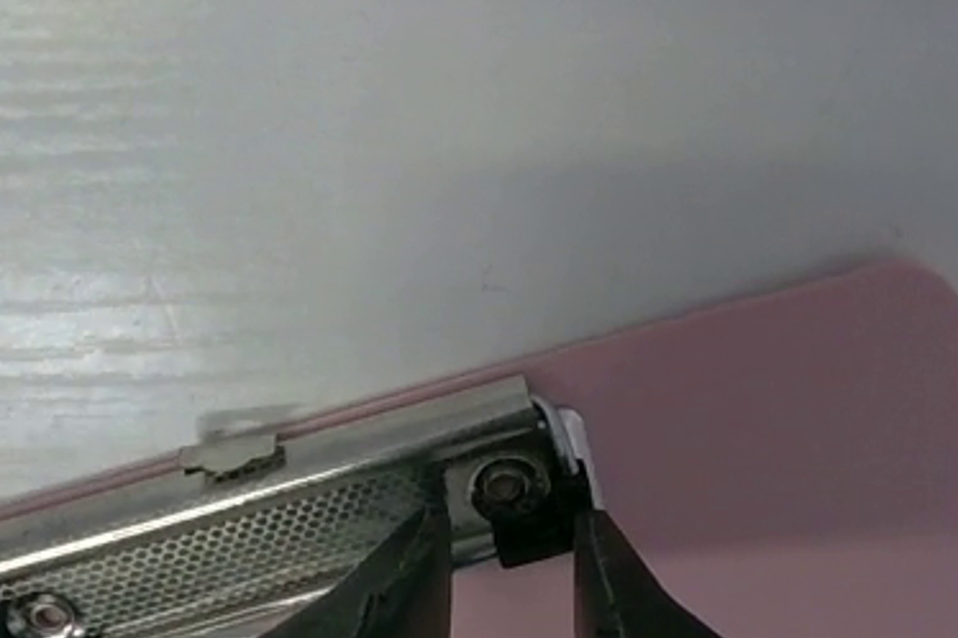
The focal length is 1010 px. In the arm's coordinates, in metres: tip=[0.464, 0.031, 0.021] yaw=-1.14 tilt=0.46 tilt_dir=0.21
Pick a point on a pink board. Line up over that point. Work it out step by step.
Pink board: pixel (782, 434)
Spot straight below the gripper: (506, 525)
Gap right in the image ≈ 0.044 m
Gap up in the image ≈ 0.008 m
Image right, in the arm's axes = (cos(yaw), sin(yaw)) = (cos(-1.14), sin(-1.14)) = (0.418, -0.909)
Image up, in the arm's axes = (-sin(yaw), cos(yaw)) = (0.909, 0.418)
Move = gap right × image right + gap up × image up = 0.044 × (0.418, -0.909) + 0.008 × (0.909, 0.418) = (0.026, -0.037) m
Goal = tip + move = (0.464, 0.031) + (0.026, -0.037) = (0.490, -0.006) m
Length of the move = √(0.026² + (-0.037)²) = 0.045 m
Already lined up (within 0.02 m)? 0.045 ≥ 0.02, so no
